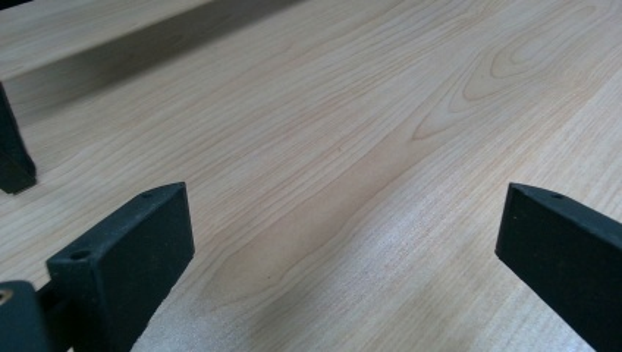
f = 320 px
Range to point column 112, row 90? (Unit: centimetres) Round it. Estimated at 29 cm.
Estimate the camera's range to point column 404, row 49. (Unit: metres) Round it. 0.30 m.
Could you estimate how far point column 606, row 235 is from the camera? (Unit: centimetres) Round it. 6 cm.
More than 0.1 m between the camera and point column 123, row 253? No.
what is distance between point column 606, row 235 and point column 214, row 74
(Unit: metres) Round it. About 0.29 m, straight-line.
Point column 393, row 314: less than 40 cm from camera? Yes.
